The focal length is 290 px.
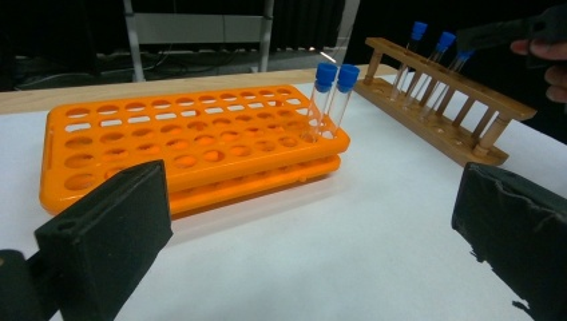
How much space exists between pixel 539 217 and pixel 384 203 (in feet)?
0.76

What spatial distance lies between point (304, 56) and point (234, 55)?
0.61 metres

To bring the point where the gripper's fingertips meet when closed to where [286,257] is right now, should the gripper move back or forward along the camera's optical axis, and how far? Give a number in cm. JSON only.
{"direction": "forward", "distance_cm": 11.0}

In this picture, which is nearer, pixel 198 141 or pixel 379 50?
pixel 198 141

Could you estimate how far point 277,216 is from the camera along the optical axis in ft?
0.84

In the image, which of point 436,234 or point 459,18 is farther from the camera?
point 459,18

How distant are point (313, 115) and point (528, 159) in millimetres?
349

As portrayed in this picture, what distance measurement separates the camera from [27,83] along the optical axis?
151.9cm

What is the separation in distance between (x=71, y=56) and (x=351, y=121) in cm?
161.5

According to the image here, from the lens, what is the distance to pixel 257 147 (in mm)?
250

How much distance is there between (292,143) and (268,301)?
133mm

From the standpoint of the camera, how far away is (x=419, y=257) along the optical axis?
0.24 m

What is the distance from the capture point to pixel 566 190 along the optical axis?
0.35 metres

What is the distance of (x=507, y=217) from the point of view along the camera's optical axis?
6.8cm

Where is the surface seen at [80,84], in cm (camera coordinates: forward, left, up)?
(158.2, 111.3, 42.0)

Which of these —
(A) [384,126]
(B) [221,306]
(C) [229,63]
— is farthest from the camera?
(C) [229,63]

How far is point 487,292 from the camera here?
0.742 ft

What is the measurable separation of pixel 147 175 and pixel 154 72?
197.1cm

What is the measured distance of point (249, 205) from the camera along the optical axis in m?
0.26

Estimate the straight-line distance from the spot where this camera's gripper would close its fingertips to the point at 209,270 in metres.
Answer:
0.13

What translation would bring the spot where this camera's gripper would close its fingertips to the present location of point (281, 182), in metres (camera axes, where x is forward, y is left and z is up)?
(0.150, 0.011, -0.012)

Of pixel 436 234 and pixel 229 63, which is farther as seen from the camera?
pixel 229 63

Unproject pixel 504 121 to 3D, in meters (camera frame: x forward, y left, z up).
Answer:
(0.322, -0.248, 0.045)

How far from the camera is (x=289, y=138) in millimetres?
268

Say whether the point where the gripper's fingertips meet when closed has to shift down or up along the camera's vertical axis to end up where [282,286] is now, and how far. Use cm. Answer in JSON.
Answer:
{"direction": "down", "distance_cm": 8.1}

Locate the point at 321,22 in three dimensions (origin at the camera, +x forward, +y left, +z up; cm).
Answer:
(251.3, -33.0, 121.0)

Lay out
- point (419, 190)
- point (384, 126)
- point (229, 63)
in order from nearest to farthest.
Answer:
point (419, 190), point (384, 126), point (229, 63)
